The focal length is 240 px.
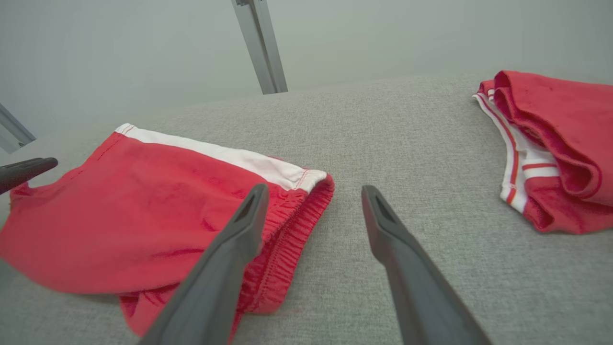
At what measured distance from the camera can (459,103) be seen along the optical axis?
0.25m

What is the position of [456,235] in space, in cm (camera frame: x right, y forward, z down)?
(9.5, 14.8, 4.0)

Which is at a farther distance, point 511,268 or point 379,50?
point 379,50

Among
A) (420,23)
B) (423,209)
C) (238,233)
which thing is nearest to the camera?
(238,233)

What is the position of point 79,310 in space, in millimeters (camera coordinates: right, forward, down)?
(-161, 159, 99)

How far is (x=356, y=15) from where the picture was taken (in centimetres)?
53.7

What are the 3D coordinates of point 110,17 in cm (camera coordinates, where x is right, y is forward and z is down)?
(-49.3, 57.2, -38.9)

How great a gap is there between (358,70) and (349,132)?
0.45 metres

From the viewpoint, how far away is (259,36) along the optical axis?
1.936 feet

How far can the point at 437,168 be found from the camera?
189mm

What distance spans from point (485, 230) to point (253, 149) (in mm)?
206

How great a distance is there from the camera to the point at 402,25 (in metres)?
0.54

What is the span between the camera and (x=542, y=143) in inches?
6.49

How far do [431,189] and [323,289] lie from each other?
105 millimetres

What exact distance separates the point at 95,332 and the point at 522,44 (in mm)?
862

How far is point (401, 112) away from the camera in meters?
0.26

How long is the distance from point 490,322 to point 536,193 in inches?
3.40

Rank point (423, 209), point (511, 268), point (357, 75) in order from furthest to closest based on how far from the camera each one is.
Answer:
point (357, 75) > point (423, 209) > point (511, 268)

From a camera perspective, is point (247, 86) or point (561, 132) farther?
point (247, 86)

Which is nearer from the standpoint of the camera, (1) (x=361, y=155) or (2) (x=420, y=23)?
(1) (x=361, y=155)

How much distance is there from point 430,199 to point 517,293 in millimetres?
70

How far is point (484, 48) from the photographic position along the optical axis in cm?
55.3

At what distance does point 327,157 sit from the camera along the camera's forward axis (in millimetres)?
220
